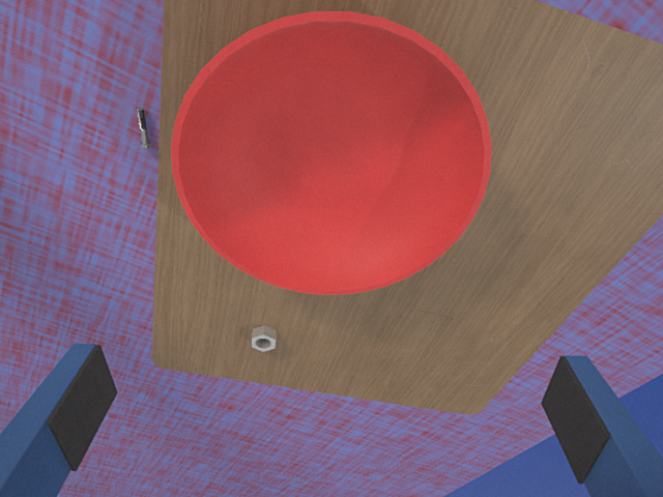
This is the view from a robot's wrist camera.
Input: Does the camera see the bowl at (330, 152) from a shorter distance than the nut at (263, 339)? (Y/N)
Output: Y
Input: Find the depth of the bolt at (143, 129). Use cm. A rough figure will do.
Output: 21
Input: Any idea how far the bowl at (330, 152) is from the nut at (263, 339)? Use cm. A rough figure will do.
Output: 15
